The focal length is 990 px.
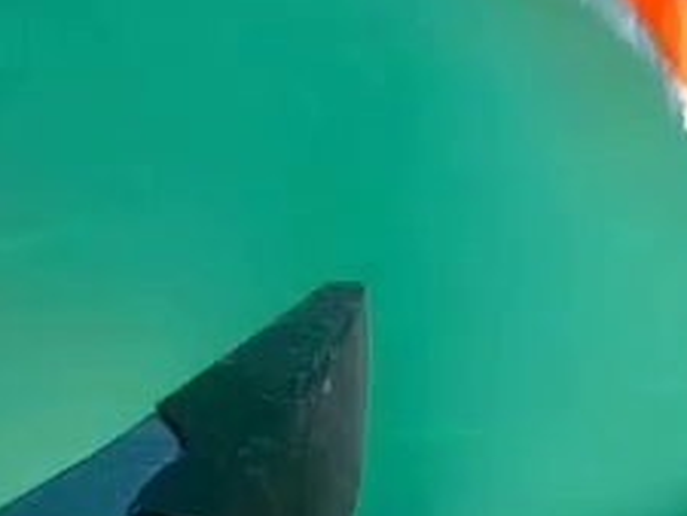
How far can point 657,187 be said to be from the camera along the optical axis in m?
0.197

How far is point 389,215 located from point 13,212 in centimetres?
7.5

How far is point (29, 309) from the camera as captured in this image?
0.746 feet

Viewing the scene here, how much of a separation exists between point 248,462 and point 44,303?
16.6 cm

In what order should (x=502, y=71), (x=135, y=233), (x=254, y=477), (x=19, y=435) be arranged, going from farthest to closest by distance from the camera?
1. (x=19, y=435)
2. (x=135, y=233)
3. (x=502, y=71)
4. (x=254, y=477)

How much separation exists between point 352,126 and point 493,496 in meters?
0.126

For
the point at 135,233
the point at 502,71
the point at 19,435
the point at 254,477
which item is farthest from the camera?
the point at 19,435

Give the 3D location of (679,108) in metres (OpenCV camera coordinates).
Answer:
(0.054, -0.024, 0.154)

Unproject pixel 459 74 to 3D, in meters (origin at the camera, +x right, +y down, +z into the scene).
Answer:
(0.022, -0.034, 0.181)

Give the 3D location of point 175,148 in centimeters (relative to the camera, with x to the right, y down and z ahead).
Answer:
(-3.2, -2.2, 19.6)

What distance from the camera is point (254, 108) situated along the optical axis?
0.189 metres

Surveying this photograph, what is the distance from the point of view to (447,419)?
0.817 ft

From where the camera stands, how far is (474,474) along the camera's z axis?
0.867 feet

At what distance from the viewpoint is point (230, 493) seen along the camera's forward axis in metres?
0.066

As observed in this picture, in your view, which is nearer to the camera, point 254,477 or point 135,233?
point 254,477

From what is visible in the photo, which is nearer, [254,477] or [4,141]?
[254,477]

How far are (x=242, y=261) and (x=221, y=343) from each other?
0.086 feet

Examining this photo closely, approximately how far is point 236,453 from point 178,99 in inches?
4.99

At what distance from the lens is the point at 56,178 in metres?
0.202

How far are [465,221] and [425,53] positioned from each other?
0.041 m

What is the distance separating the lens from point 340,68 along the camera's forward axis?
182 millimetres

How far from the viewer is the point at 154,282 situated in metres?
0.220
